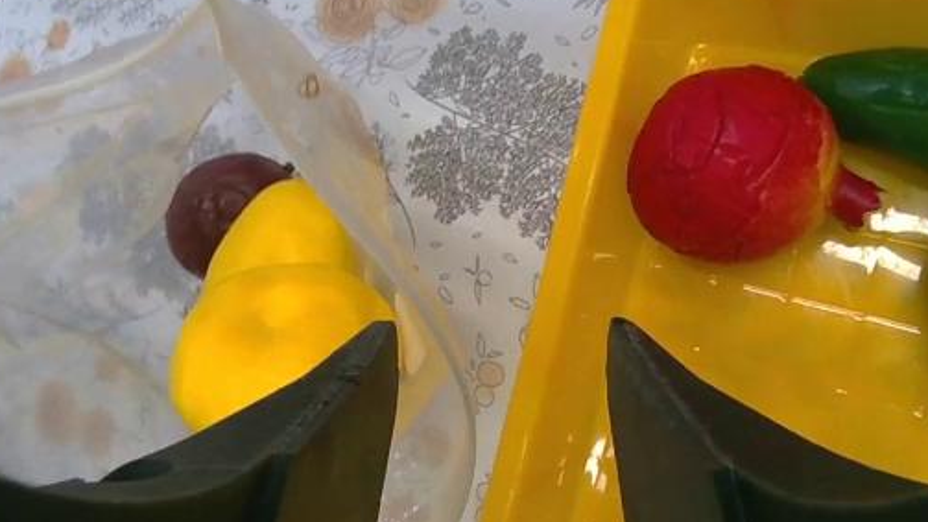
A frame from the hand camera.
Which direction, left or right as seen in the image, should the red fruit seen at (735, 172) be nudged to get it farther from the dark purple fruit seen at (218, 187)? right
If I drag the red fruit seen at (735, 172) straight toward the dark purple fruit seen at (218, 187), which way does it move in the image, right or left? left
